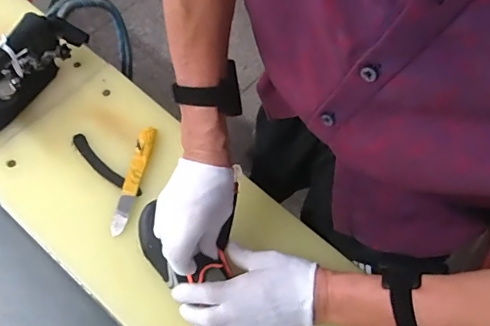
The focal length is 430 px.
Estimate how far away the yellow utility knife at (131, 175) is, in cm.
61.6
